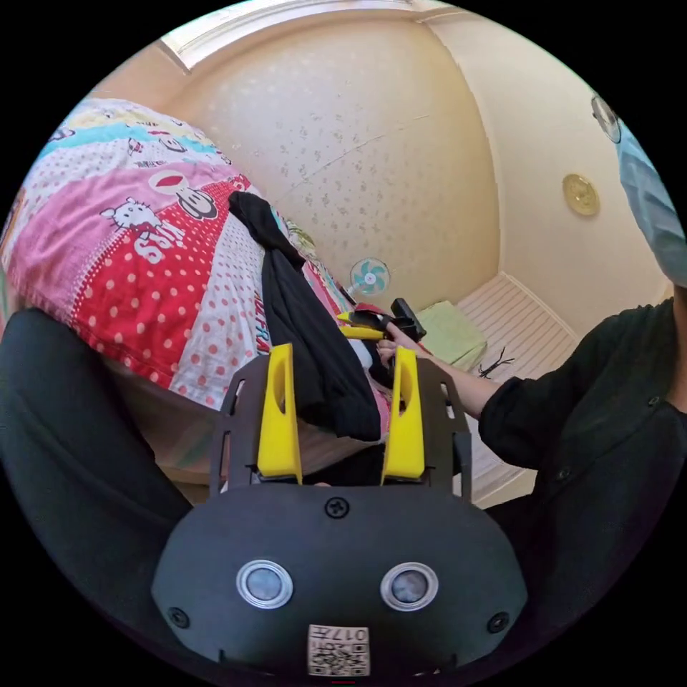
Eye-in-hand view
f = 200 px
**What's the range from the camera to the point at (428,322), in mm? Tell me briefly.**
From the lens, the point at (428,322) is about 2554 millimetres away.

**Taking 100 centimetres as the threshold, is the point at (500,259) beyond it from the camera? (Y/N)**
Y

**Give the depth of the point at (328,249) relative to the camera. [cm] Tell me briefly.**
In this image, the depth of the point at (328,249) is roughly 179.7 centimetres.

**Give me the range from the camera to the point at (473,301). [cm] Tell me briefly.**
Measured from the camera, the point at (473,301) is 265.0 centimetres away.

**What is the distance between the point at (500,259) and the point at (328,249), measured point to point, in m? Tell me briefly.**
The point at (500,259) and the point at (328,249) are 2.675 metres apart.

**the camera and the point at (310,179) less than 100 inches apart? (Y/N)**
Y

